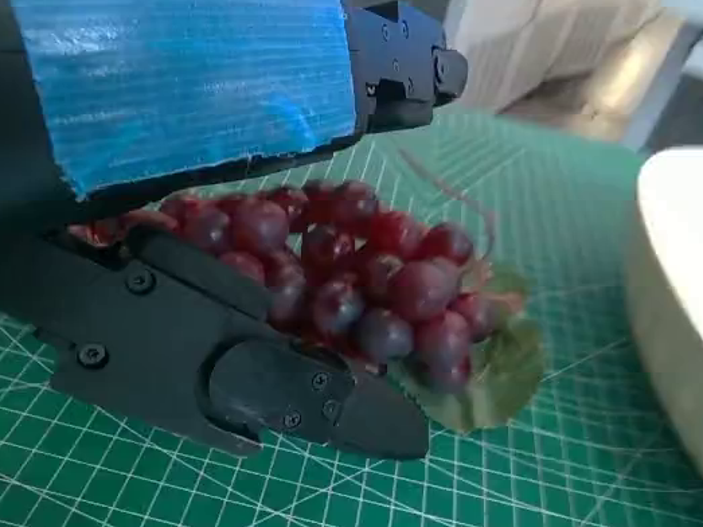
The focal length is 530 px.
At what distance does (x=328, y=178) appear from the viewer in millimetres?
284

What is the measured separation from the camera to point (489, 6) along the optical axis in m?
1.417

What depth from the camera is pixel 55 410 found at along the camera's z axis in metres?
0.155

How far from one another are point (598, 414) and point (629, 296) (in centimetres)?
4.9

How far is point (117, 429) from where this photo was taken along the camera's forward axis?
15.5 cm

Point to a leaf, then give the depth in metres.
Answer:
(493, 379), 0.187 metres

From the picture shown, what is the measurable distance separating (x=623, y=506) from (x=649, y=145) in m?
1.266

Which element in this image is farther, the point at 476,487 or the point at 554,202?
the point at 554,202

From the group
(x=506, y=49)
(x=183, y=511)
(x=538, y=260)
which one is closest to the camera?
(x=183, y=511)

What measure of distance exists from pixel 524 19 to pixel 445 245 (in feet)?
5.809

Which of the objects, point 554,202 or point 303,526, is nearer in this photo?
point 303,526

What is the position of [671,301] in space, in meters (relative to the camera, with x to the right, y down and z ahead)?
(0.104, 0.012, 0.169)

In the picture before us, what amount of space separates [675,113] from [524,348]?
1.217 m

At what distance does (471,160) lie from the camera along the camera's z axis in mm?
327

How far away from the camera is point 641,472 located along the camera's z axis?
0.177 m

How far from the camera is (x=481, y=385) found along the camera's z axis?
0.186 metres

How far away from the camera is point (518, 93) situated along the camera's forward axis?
1.984 metres

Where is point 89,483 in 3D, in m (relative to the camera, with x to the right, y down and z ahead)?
(-0.069, 0.058, 0.142)
